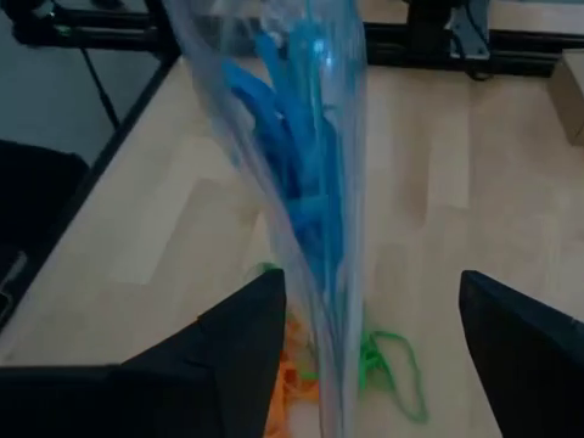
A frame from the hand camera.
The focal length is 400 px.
closer to viewer the point at (378,411) vs the point at (487,320): the point at (487,320)
direct distance the point at (456,132)–the point at (222,268): 31 cm
the point at (456,132) depth: 46 cm
